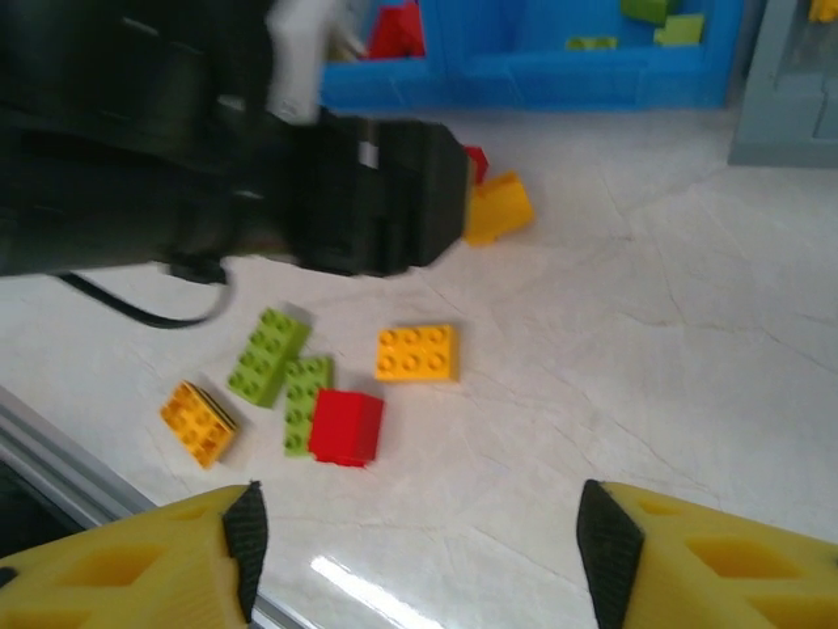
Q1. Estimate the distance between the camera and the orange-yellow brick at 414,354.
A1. about 30.8 cm

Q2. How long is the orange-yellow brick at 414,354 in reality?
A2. about 4.9 cm

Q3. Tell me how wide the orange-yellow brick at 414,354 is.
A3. about 3.1 cm

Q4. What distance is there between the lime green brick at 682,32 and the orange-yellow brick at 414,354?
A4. about 23.8 cm

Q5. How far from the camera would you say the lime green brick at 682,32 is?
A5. about 28.7 cm

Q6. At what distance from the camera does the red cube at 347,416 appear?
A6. about 29.9 cm

